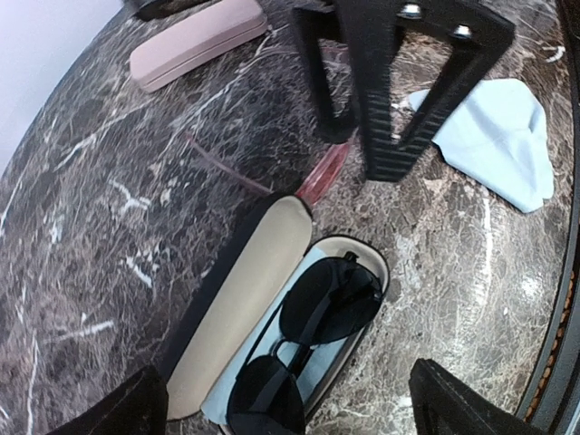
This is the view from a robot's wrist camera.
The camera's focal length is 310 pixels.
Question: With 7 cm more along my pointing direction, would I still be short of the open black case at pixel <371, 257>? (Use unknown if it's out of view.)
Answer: yep

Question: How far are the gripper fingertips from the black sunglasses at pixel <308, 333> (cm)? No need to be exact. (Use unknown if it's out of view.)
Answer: It measures 9 cm.

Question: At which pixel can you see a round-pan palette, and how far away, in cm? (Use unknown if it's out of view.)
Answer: unknown

